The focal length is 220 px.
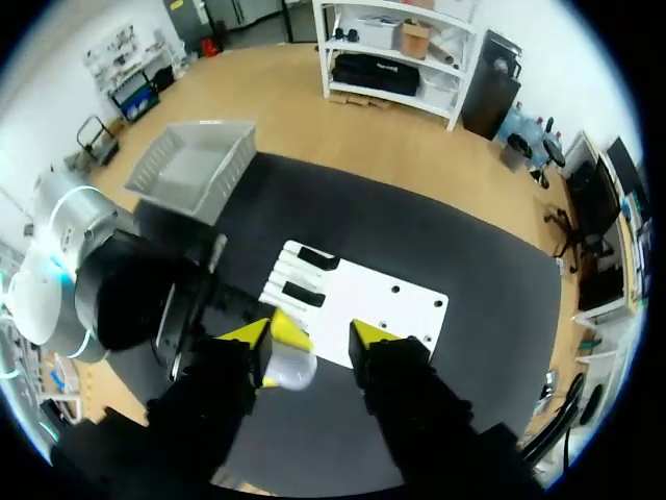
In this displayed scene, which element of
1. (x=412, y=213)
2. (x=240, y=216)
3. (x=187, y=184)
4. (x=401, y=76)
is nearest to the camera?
(x=412, y=213)

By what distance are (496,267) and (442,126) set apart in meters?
1.675

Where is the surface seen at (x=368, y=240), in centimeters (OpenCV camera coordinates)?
(8.6, -0.5, 37.5)

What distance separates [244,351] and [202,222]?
0.407 metres

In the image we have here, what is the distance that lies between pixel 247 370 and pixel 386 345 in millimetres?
63

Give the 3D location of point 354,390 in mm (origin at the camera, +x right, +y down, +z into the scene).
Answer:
(55, 229, 286)

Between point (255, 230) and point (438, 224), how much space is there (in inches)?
13.64

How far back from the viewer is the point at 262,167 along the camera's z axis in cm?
46.0

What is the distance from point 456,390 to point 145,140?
126.54 inches

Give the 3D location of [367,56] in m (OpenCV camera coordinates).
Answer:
(0.435, -1.658, 1.399)

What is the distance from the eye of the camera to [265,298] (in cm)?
34.8

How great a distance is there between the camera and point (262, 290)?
35.9 cm

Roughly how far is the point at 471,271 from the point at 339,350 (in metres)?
0.275

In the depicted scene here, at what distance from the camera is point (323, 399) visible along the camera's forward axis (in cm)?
28.4

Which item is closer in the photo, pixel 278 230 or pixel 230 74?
pixel 278 230

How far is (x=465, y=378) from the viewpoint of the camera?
10.37 inches

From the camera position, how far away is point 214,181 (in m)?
0.365

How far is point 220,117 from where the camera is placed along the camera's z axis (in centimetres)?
172.5

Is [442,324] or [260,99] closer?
[442,324]

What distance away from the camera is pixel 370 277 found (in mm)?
346

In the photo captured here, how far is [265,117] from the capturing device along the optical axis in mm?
1630

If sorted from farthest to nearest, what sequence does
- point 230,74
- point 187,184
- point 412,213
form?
point 230,74 > point 187,184 > point 412,213

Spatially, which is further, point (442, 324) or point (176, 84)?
point (176, 84)
